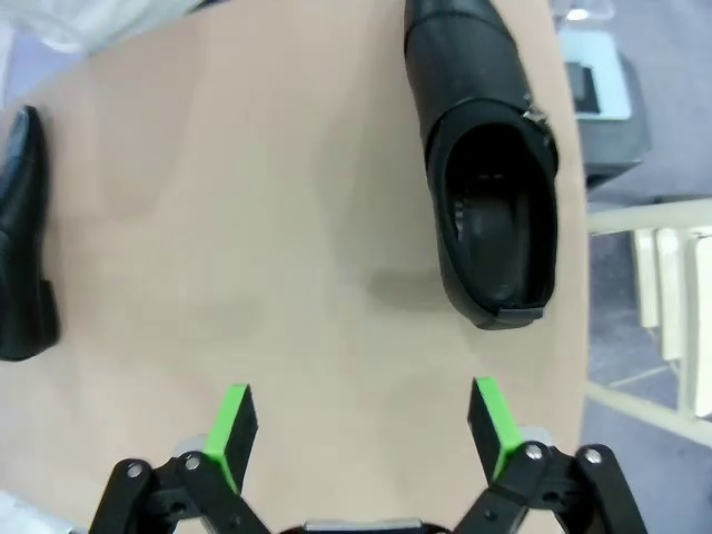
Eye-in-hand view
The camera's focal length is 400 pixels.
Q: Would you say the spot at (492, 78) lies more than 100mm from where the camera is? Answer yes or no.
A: yes
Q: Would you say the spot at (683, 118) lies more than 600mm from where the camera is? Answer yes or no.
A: yes
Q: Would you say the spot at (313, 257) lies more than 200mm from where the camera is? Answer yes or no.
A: yes
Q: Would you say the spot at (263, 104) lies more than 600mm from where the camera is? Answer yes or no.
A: no
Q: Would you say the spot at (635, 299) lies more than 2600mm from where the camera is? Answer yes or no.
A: no
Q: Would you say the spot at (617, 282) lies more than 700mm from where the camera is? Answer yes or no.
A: yes
